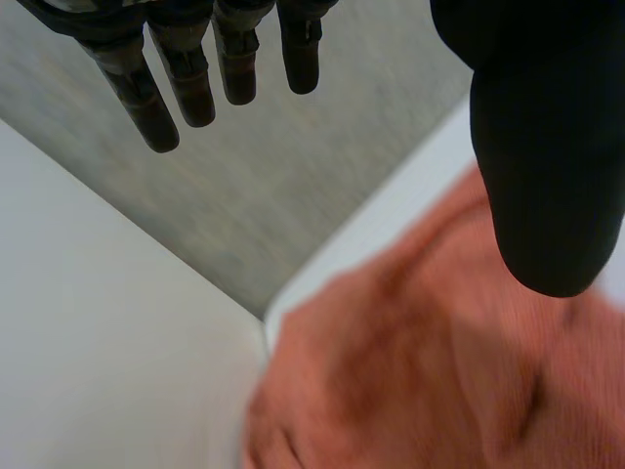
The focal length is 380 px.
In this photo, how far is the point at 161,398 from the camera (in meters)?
0.363

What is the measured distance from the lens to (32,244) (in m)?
0.369

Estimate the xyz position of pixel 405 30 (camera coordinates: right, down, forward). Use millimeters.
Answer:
(124, -279, 513)

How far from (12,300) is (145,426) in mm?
156

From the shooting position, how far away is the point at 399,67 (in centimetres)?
52.5

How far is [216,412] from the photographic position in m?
0.395

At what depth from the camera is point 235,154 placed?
51.4cm

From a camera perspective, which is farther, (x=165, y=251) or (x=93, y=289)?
(x=165, y=251)

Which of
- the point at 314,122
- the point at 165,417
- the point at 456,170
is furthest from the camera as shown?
the point at 314,122

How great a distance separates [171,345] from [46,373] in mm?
126

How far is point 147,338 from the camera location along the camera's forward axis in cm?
39.6

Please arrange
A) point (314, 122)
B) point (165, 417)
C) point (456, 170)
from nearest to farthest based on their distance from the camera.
1. point (165, 417)
2. point (456, 170)
3. point (314, 122)

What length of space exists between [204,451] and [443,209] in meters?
0.338

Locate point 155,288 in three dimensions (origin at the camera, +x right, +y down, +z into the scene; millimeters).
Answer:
(-186, 60, 451)

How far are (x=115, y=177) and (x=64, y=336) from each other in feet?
0.762

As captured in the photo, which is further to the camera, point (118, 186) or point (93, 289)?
point (118, 186)

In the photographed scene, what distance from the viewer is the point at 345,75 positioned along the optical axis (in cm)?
51.3

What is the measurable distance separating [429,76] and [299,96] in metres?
0.188

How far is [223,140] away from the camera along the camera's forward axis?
19.88 inches

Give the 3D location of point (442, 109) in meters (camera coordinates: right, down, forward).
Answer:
(0.188, -0.186, 0.554)

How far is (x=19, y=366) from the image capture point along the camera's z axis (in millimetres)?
294

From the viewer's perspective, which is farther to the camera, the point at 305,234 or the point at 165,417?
the point at 305,234

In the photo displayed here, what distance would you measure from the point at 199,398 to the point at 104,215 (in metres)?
0.247
